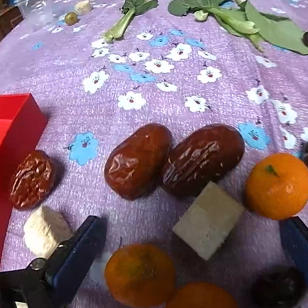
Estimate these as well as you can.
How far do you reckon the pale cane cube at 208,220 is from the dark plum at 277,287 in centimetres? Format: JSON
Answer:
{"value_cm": 4.8}
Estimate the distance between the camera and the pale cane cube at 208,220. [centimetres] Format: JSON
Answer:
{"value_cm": 8.4}
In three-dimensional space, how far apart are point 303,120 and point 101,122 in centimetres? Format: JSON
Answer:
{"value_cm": 15.9}
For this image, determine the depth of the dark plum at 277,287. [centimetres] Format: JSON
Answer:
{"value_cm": 7.1}
